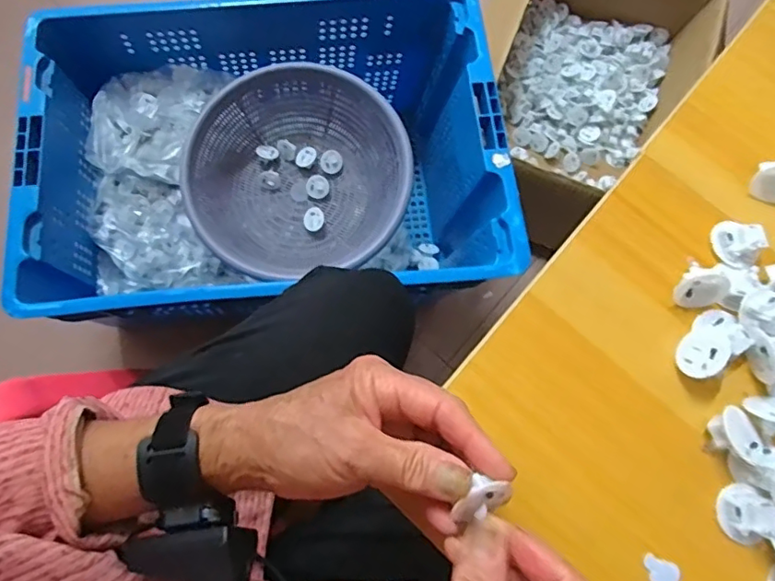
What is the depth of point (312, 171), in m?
0.710
